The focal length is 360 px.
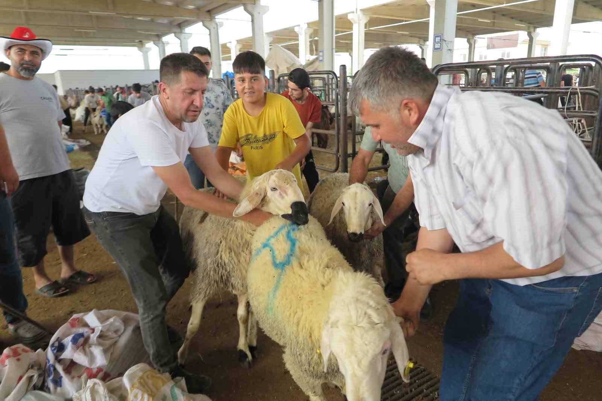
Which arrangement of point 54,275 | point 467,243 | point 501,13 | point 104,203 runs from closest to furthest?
point 467,243 → point 104,203 → point 54,275 → point 501,13

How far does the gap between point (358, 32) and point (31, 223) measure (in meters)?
15.3

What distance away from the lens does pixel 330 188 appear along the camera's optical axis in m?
3.15

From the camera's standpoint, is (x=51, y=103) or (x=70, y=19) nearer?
(x=51, y=103)

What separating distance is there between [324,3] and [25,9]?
1218 centimetres

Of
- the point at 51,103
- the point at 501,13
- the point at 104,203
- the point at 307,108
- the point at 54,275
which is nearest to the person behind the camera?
the point at 104,203

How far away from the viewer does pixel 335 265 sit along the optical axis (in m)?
1.88

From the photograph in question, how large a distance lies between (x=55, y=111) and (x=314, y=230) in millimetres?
2521

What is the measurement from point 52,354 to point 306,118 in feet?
11.8

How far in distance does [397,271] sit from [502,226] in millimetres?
2181

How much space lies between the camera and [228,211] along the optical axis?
204cm

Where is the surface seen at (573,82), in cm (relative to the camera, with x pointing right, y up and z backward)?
(474, 205, -630)

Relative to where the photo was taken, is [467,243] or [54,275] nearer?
[467,243]

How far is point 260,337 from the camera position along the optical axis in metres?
2.76

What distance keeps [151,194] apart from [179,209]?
395 centimetres

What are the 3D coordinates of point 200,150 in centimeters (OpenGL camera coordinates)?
(-64, 32, -232)

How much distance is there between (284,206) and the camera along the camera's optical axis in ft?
7.14

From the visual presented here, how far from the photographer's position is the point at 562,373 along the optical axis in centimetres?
232

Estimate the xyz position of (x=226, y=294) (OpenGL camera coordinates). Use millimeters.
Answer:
(-698, -876, -3383)

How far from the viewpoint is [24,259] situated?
3.00 metres

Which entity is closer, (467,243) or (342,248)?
(467,243)

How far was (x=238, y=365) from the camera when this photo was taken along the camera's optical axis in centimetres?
246

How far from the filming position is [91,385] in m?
1.65
